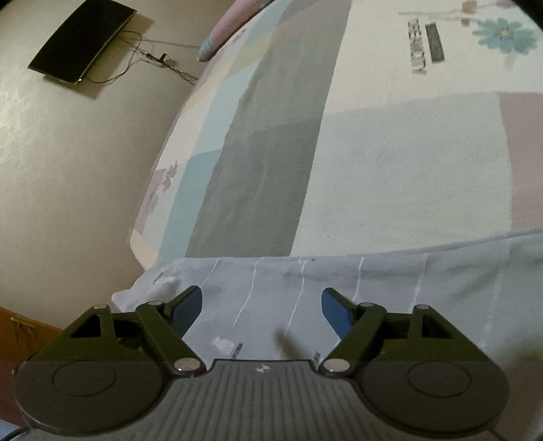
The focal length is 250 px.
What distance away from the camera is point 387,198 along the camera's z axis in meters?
0.17

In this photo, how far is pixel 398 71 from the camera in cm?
18.6

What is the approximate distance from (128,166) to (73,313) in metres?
1.01

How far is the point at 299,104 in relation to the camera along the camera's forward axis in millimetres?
294

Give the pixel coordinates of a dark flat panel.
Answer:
(81,41)

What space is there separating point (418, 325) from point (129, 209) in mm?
1595

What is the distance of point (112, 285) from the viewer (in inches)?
53.01

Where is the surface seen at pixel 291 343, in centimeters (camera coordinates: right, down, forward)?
(2.1, 9.0, 19.1)

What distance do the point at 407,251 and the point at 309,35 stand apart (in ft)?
1.35

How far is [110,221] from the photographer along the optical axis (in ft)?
4.33

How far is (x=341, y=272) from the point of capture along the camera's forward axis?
7.04 inches

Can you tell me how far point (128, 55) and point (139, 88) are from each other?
0.967 feet

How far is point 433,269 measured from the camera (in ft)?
0.42

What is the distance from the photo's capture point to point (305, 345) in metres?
0.18

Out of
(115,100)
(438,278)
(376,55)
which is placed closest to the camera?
(438,278)

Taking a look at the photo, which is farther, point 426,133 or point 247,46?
point 247,46

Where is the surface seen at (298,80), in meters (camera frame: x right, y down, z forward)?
(0.047, -0.221, 0.314)

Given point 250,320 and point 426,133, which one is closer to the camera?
point 426,133
